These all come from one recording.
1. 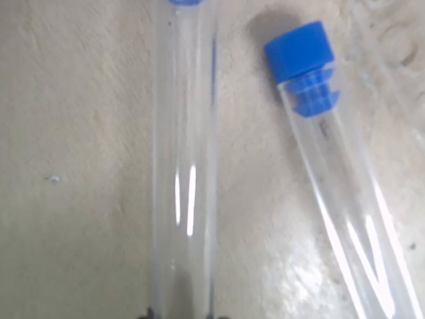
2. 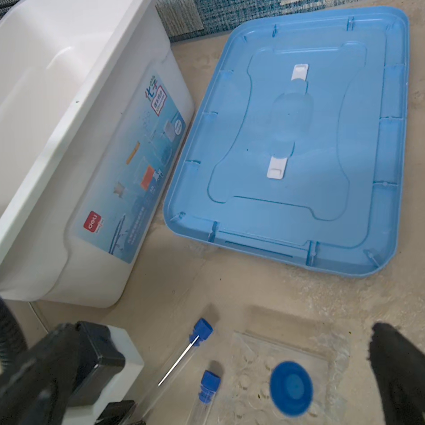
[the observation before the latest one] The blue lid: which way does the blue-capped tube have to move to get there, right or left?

left

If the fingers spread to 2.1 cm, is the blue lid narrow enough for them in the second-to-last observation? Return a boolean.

true

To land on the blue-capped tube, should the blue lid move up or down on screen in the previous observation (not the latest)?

down

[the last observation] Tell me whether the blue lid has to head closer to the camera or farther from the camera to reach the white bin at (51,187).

closer

